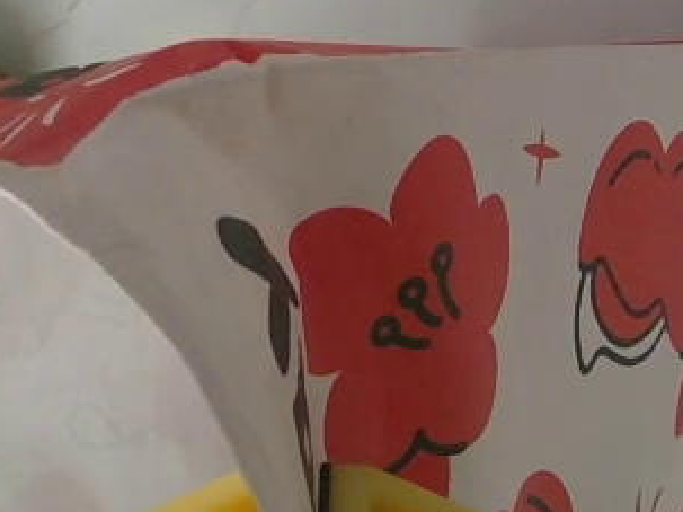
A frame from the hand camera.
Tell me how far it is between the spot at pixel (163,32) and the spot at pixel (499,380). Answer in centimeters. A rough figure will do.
33 cm
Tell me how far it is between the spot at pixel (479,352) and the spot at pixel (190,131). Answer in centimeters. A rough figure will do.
6 cm
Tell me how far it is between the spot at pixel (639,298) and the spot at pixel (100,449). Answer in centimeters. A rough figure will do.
11 cm
